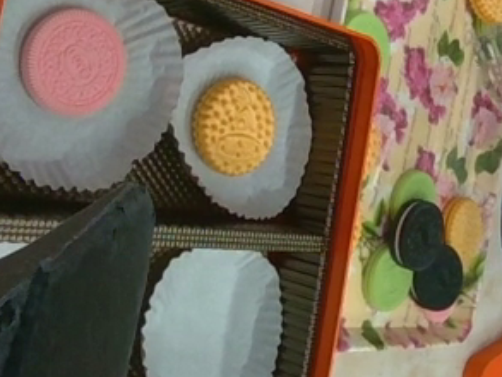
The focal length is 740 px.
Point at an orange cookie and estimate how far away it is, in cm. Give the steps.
Position in the image: (233, 120)
Opposite edges: (233, 79), (233, 175)
Size in the image = 175 − 79 = 96 px
True size ≈ 4.7 cm
Depth = focal length × true size / size in the image = 740 × 4.7 / 96 = 36.2 cm
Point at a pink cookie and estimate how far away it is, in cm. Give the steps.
Position in the image: (72, 52)
Opposite edges: (73, 9), (73, 115)
Size in the image = 115 − 9 = 106 px
True size ≈ 4.3 cm
Depth = focal length × true size / size in the image = 740 × 4.3 / 106 = 30.0 cm
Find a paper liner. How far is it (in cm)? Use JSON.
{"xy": [72, 151], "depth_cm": 30.9}
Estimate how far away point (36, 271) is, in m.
0.098
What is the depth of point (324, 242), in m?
0.378
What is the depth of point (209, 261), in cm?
36.8
